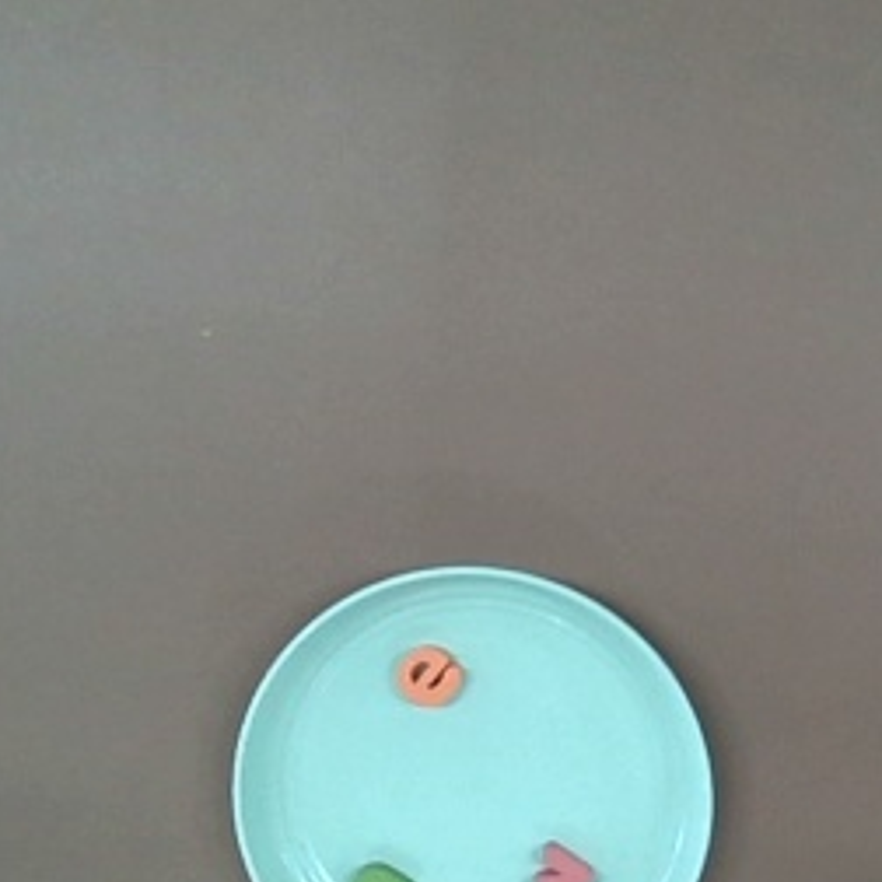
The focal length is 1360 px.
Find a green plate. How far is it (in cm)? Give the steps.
Location: (488, 806)
Opposite edges: (232, 798), (712, 798)
Size in pixels = 712 − 232 = 480 px
Real size ≈ 19.9 cm
Distance from the camera = focal length × real size ÷ size in pixels = 1360 × 19.9 ÷ 480 = 56.4 cm
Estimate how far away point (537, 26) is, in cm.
52.6
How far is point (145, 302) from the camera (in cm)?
55.2
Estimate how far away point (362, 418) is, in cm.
55.7
